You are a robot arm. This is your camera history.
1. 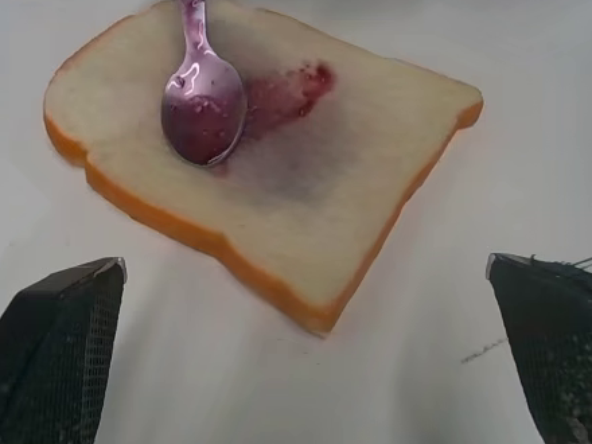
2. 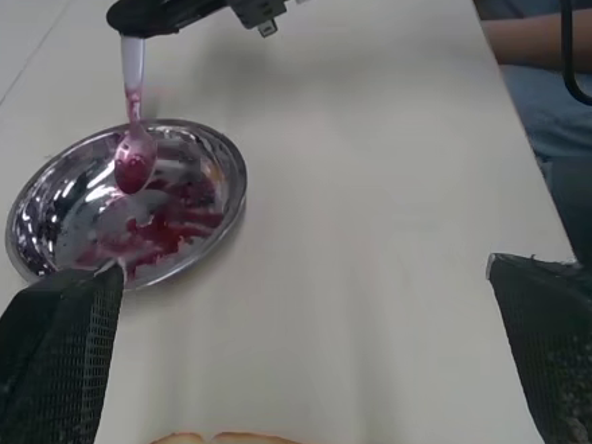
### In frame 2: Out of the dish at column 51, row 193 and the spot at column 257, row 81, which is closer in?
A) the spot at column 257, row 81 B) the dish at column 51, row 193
B

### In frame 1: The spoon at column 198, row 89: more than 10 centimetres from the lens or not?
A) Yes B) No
A

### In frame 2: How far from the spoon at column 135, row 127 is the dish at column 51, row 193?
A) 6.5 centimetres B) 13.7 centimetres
A

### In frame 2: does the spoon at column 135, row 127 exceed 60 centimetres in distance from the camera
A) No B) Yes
A

